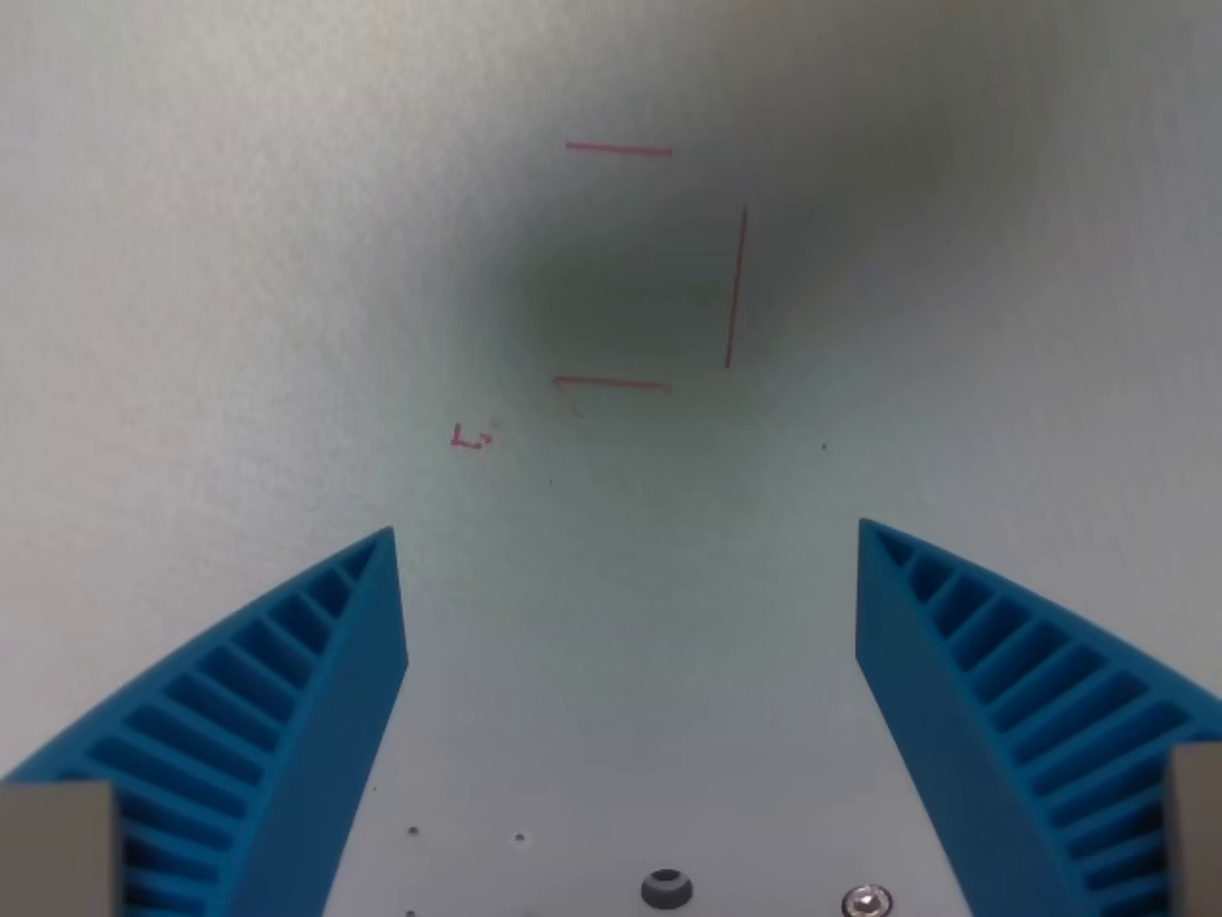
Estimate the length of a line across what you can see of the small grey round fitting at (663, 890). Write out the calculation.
Real size: about 1.5 cm
Opposite edges: (640, 890), (692, 890)
Apparent size = 692 - 640 = 52 px
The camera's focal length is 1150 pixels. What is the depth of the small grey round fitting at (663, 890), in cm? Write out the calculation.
Distance from the camera = focal length * real size / apparent size = 1150 * 1.5 / 52 = 33.2 cm
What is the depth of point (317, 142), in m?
0.294
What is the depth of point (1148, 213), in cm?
29.6
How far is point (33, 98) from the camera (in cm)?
29.1
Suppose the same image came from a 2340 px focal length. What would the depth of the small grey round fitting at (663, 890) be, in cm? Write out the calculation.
Distance from the camera = focal length * real size / apparent size = 2340 * 1.5 / 52 = 67.5 cm
